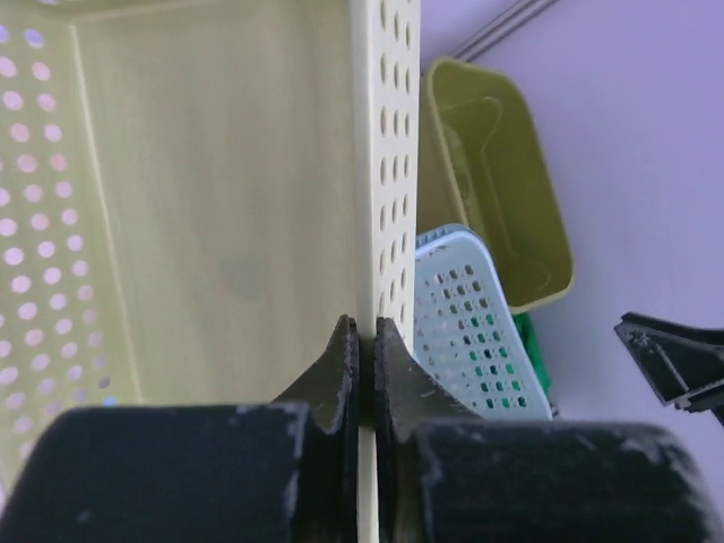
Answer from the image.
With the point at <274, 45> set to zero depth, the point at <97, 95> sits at 4 cm.
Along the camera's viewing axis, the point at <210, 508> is 3 cm out.
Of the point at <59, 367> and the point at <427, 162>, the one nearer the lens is the point at <59, 367>.
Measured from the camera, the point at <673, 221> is 68 cm away.
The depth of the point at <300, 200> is 22 cm.
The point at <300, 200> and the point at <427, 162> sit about 41 cm from each other.
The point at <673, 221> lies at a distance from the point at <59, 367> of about 79 cm.
